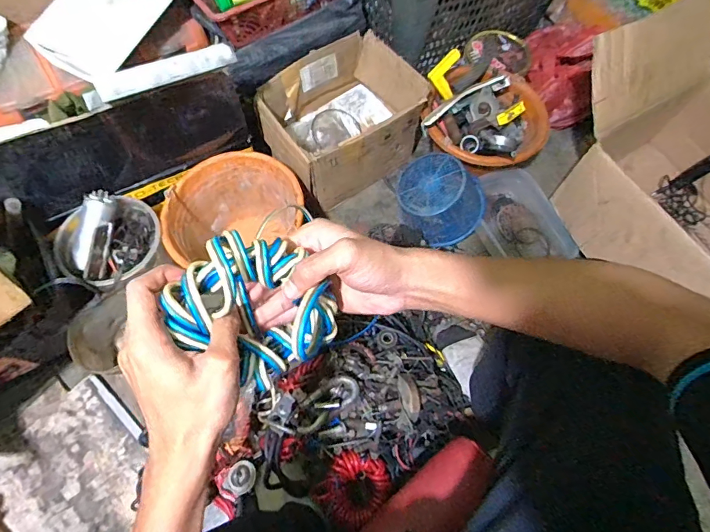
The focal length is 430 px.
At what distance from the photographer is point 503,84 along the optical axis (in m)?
0.894

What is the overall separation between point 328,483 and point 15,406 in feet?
1.967

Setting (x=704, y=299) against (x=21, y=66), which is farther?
(x=21, y=66)

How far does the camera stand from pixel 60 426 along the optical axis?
76.5 cm

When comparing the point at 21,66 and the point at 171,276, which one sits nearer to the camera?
the point at 171,276

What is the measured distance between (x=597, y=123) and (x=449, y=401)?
0.572m

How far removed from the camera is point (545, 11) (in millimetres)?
1111

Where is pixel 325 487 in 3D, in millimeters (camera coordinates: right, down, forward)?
(-43, 330, 639)

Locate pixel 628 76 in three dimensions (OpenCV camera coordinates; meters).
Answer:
(0.491, -0.339, 0.754)

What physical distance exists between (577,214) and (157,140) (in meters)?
0.797

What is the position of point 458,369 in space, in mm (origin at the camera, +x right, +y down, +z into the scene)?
(195, 194, 798)

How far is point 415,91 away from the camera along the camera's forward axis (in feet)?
2.885

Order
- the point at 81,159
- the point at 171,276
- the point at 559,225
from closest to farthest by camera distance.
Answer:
the point at 171,276 < the point at 81,159 < the point at 559,225

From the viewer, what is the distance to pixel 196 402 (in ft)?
0.922

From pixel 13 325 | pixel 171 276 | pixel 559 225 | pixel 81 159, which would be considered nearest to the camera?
pixel 171 276

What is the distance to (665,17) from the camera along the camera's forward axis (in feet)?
2.391

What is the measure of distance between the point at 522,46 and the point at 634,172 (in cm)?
41.4

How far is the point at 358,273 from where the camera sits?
1.037 feet

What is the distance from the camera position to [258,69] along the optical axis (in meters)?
0.846

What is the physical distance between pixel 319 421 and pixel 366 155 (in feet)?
1.689

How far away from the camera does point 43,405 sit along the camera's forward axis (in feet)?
2.607

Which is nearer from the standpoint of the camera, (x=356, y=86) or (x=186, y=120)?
(x=186, y=120)

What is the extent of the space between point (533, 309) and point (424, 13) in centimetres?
72.9
